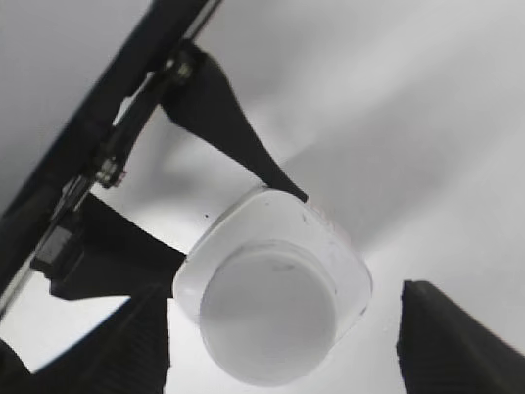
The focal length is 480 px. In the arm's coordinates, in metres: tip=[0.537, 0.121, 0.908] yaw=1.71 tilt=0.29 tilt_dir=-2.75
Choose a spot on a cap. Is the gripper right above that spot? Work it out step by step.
Cap: pixel (265, 313)
Spot straight below the gripper: (288, 299)
Gap right in the picture ~ -0.007 m
Gap up in the picture ~ -0.004 m
Picture right, in the arm's axes = (cos(yaw), sin(yaw)) = (cos(1.71), sin(1.71)) = (-0.139, 0.990)
Picture up, in the arm's axes = (-sin(yaw), cos(yaw)) = (-0.990, -0.139)
Move = gap right * picture right + gap up * picture up = -0.007 * (-0.139, 0.990) + (-0.004) * (-0.990, -0.139) = (0.005, -0.006) m
Target = tip + move = (0.537, 0.121) + (0.005, -0.006) = (0.542, 0.115) m
Length of the move = sqrt(0.005**2 + (-0.006)**2) = 0.008 m
Lined up (within 0.02 m)? 0.008 < 0.02, so yes
